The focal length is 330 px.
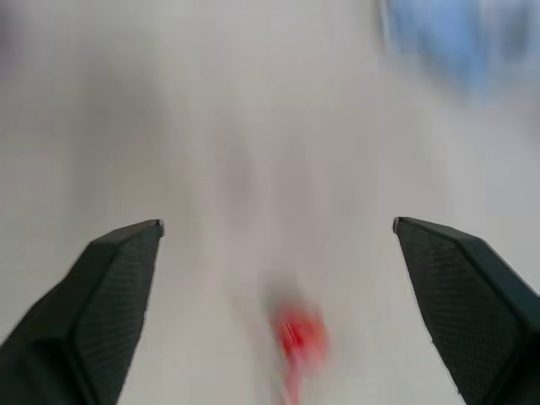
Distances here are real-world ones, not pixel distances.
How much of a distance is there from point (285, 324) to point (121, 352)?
85 millimetres

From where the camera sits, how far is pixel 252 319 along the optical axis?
5.66 inches

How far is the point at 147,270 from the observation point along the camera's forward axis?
8.9 cm

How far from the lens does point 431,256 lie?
0.081 metres

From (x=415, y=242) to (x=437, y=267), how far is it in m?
0.013

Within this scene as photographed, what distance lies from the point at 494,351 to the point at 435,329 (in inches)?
0.72

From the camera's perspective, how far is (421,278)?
0.086m

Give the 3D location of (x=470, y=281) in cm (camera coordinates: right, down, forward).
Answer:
(4.1, 1.6, 6.6)

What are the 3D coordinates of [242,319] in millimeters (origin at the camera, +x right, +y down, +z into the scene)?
(-10, 50, 143)

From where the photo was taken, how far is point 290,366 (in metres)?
0.137

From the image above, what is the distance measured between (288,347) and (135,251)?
0.088 m

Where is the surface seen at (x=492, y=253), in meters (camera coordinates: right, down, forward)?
(0.048, 0.011, 0.069)

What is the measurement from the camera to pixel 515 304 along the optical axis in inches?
2.27

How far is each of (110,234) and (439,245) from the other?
7.8 centimetres

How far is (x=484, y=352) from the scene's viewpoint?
62 millimetres

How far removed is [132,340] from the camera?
0.078 metres

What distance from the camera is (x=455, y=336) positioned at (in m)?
0.071

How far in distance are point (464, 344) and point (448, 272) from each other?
1.5cm
